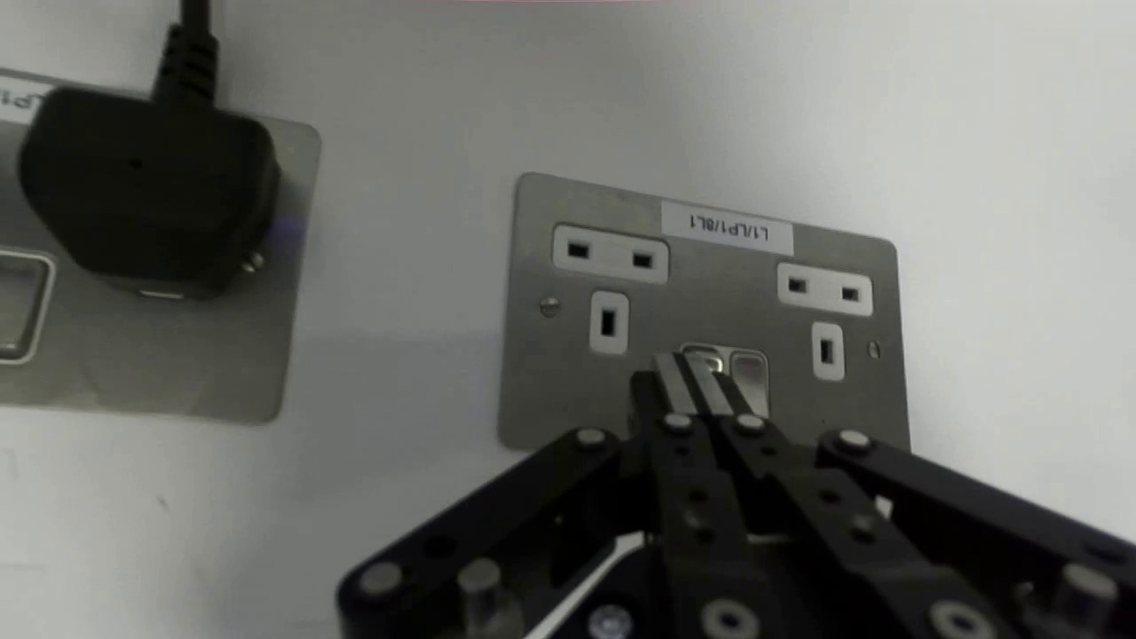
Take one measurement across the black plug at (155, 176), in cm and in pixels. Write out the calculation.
True size ~ 5.0 cm
Endpoints: (61, 243), (242, 116)
Size in pixels = sqrt((242 - 61)**2 + (243 - 116)**2) = 221 px
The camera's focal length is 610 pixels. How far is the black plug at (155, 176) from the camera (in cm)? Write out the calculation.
Distance from the camera = focal length * true size / size in pixels = 610 * 5.0 / 221 = 13.8 cm
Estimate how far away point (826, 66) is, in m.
0.237
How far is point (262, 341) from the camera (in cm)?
16.3
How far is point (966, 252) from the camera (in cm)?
23.9
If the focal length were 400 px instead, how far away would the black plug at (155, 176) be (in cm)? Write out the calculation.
Distance from the camera = focal length * true size / size in pixels = 400 * 5.0 / 221 = 9.0 cm
